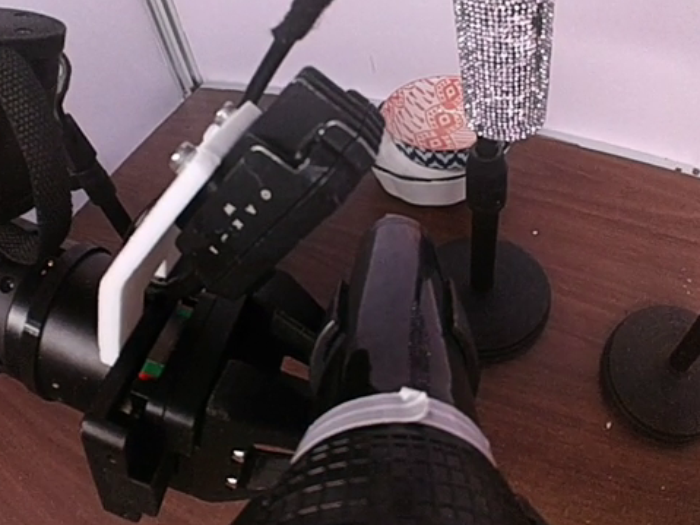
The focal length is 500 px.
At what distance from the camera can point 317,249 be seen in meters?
0.437

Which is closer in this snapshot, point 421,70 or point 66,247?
point 66,247

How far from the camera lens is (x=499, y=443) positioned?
12.02 inches

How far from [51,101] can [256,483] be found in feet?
0.455

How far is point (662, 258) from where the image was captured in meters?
0.367

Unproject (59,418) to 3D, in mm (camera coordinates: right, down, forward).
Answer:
(-255, 136, 368)

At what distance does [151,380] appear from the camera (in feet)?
0.413

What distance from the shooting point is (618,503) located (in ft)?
0.858

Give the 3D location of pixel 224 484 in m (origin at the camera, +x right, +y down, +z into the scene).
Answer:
(-0.042, 0.074, 0.150)

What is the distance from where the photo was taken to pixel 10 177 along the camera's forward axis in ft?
0.406

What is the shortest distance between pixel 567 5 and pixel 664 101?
14.0 cm

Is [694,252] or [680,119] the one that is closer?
[694,252]

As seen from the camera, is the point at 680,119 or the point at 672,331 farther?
the point at 680,119

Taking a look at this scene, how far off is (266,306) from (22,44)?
4.30 inches

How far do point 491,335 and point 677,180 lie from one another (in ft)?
0.900

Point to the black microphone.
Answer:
(390, 303)

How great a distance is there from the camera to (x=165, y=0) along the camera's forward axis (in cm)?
59.9

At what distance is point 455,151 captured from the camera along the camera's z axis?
393mm
